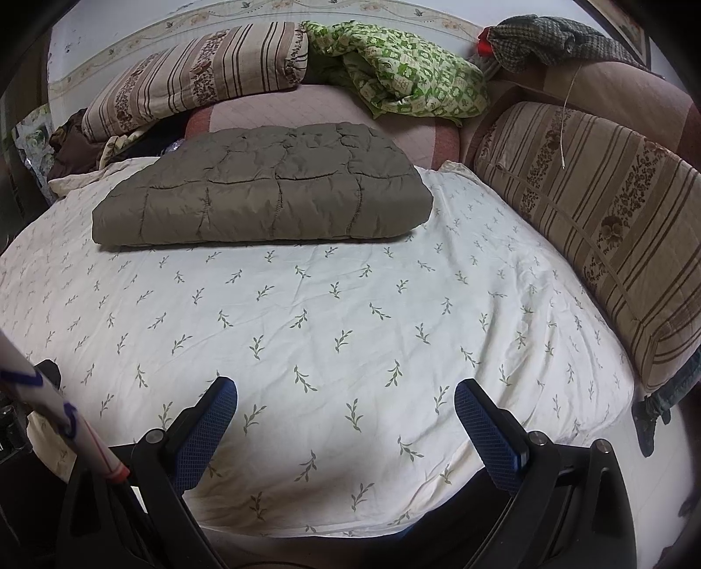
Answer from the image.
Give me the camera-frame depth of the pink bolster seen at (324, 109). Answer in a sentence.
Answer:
The z-distance from the camera to the pink bolster seen at (324, 109) is 575 millimetres.
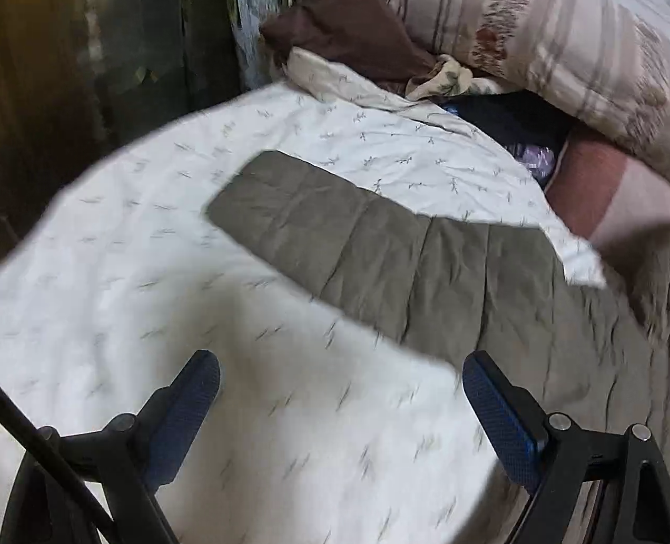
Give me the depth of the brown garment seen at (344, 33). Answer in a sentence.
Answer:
The z-distance from the camera to the brown garment seen at (344, 33) is 434 millimetres.
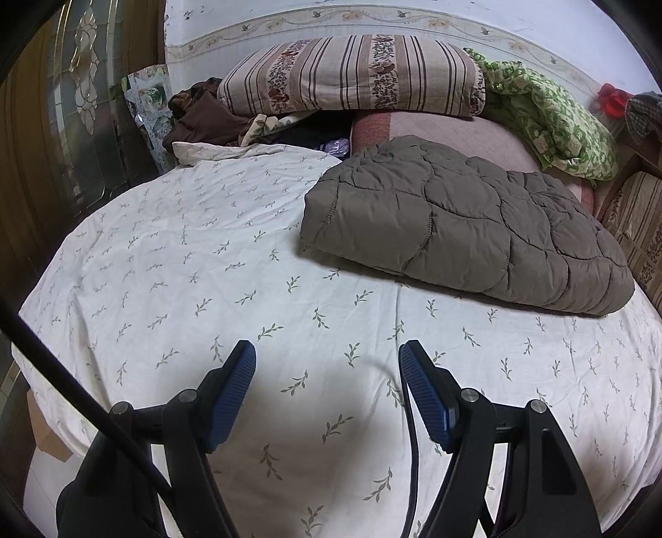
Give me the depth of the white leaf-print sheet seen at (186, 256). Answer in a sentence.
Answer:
The z-distance from the camera to the white leaf-print sheet seen at (186, 256) is 306 millimetres.
